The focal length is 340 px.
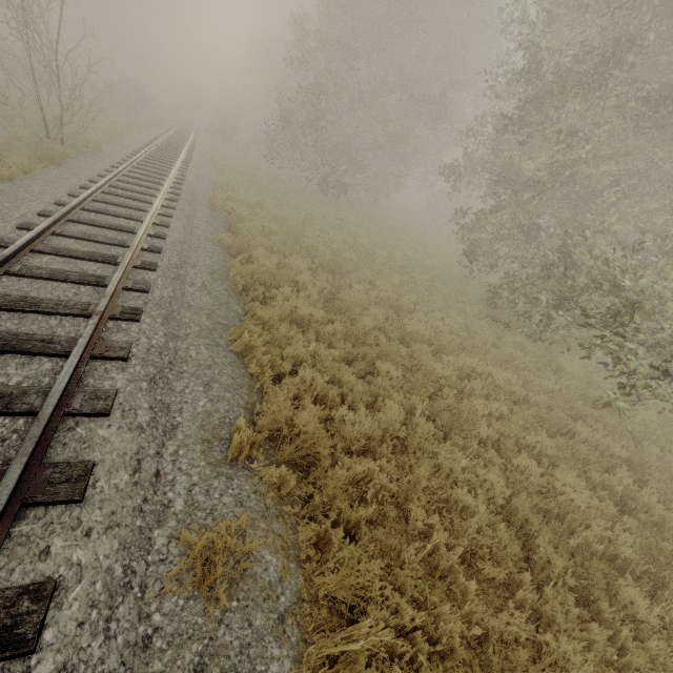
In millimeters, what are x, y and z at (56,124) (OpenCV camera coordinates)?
(-11249, -8506, 13508)

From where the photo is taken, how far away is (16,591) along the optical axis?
2238mm

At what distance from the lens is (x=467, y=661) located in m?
3.33

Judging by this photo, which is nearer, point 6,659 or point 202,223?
point 6,659

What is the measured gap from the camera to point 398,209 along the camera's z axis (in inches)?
1255

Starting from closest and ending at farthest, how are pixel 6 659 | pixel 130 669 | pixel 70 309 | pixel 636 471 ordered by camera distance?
pixel 6 659 < pixel 130 669 < pixel 70 309 < pixel 636 471

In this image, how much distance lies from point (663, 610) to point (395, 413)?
3.79 metres

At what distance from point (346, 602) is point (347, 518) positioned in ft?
2.65

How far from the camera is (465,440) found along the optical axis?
5.97 meters

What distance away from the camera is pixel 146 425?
12.3 feet

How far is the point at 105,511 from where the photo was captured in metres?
2.86

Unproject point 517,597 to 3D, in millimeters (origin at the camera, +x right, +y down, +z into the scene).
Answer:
(2052, 2956, 3807)

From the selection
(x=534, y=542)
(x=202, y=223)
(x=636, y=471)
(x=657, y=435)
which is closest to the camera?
(x=534, y=542)

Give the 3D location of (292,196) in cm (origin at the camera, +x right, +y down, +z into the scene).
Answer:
(-278, -894, 2144)

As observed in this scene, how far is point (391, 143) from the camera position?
21172mm

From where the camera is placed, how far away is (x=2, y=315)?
14.5 feet

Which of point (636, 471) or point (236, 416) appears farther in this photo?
point (636, 471)

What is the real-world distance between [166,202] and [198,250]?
3.73m

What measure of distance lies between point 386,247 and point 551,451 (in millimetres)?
11801

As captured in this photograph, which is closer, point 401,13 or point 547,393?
point 547,393

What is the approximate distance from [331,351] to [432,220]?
105 ft

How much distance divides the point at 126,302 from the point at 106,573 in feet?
13.8

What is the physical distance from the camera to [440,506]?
449 cm
